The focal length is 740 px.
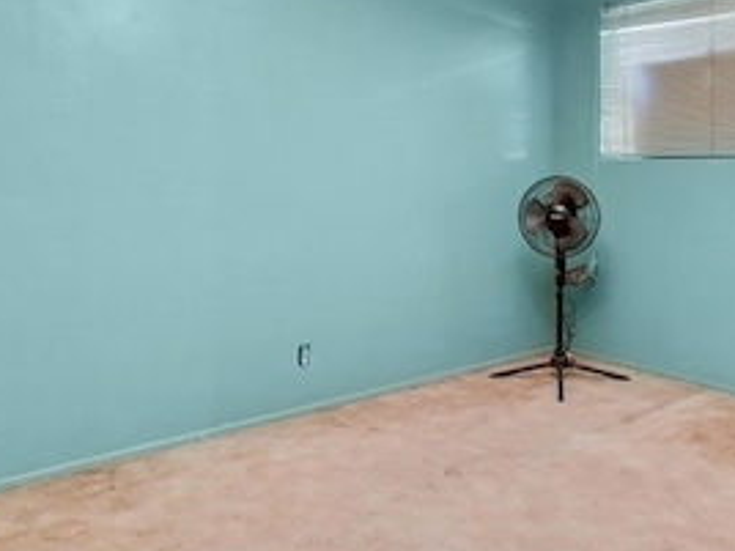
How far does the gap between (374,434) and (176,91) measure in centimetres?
173

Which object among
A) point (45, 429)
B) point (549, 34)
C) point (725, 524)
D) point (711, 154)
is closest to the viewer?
point (725, 524)

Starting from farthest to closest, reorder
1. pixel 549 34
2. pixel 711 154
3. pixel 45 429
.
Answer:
pixel 549 34 → pixel 711 154 → pixel 45 429

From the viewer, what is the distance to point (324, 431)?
350 centimetres

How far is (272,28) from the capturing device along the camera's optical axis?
3.46 m

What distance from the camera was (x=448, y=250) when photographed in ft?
13.6

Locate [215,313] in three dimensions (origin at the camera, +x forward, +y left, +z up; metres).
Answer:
(3.45, 0.64, -0.15)

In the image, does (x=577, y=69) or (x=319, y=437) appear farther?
(x=577, y=69)

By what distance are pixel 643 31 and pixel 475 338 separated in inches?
81.2

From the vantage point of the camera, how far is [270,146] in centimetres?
352

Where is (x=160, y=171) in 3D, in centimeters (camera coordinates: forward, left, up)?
(326, 84, 46)

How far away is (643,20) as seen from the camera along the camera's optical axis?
400 centimetres

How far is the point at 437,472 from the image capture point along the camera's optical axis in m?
2.96

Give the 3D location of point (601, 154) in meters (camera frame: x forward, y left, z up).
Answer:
(4.29, -1.45, 0.74)

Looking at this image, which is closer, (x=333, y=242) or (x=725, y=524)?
(x=725, y=524)

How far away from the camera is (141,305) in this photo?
3.28 m

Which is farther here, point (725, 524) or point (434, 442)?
point (434, 442)

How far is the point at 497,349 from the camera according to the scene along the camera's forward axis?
4.45 meters

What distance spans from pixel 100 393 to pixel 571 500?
1905 millimetres

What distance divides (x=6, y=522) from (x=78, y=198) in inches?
45.8

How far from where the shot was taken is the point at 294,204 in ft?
11.9

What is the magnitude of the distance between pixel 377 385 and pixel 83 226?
164 centimetres

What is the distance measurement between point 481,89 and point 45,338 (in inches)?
100
